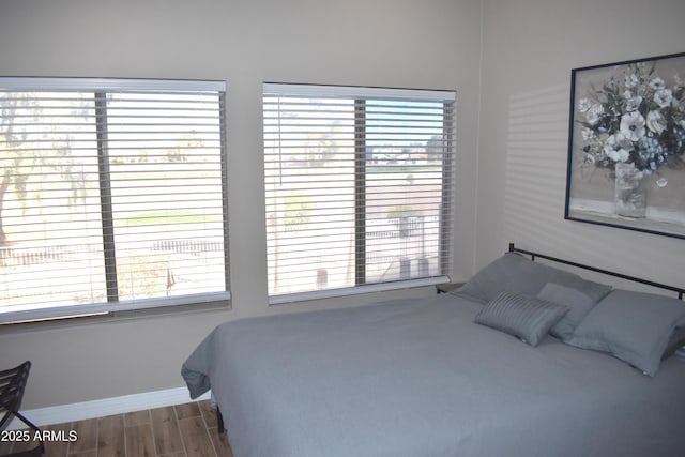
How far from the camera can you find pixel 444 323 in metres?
3.14

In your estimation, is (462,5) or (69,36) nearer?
(69,36)

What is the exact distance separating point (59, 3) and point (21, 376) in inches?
82.4

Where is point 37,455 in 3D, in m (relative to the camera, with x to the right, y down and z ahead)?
(-1.67, 1.25, 3.00)

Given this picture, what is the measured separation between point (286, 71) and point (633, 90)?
209 centimetres

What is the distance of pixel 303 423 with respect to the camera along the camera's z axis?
2.05 metres

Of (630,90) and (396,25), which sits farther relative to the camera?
(396,25)

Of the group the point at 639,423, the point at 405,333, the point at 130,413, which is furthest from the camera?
the point at 130,413

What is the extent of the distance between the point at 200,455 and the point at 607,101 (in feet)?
10.1

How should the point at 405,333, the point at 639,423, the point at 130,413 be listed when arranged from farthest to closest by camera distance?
the point at 130,413
the point at 405,333
the point at 639,423

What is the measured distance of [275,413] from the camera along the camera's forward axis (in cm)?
215

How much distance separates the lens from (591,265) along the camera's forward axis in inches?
132

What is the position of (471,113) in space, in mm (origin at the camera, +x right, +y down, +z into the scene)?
(1000, -888, 4227)

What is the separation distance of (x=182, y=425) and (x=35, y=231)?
1481mm

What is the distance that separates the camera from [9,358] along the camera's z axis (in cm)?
330

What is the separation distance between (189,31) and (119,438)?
2.52m

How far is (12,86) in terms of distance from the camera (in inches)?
122

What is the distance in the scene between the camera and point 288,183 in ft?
12.3

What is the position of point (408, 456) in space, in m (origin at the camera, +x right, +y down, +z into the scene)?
(0.23, 0.81, 1.94)

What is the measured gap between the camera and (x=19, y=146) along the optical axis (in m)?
3.17

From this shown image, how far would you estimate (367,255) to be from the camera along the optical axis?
4.07 meters

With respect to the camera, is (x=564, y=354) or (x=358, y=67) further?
(x=358, y=67)

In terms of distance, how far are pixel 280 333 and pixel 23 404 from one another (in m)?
1.76
